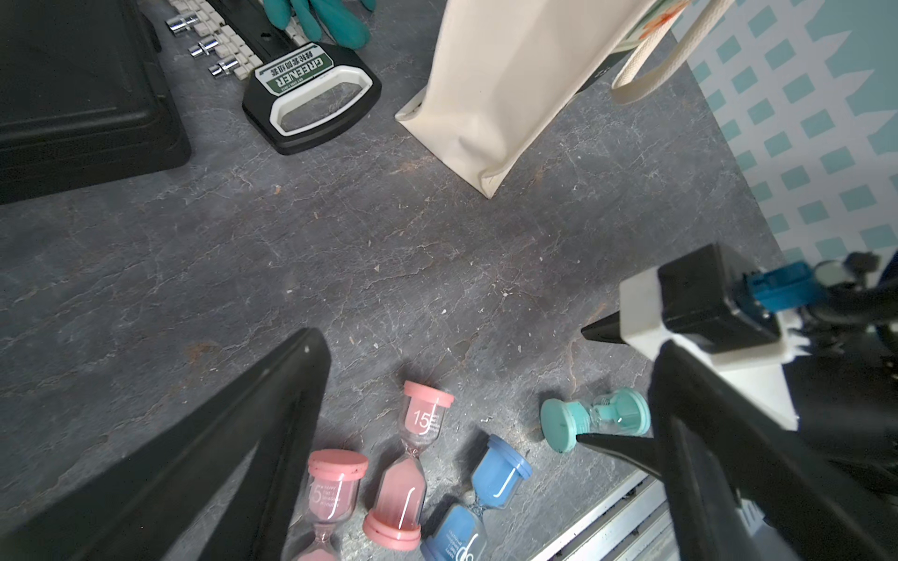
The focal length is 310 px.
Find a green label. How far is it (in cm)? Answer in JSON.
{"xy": [307, 63], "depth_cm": 29.7}
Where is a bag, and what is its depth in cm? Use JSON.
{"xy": [519, 53], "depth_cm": 22.9}
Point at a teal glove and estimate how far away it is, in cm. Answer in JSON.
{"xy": [347, 30], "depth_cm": 31.7}
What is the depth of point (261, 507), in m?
0.071
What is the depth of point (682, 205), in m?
0.472
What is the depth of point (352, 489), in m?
0.227
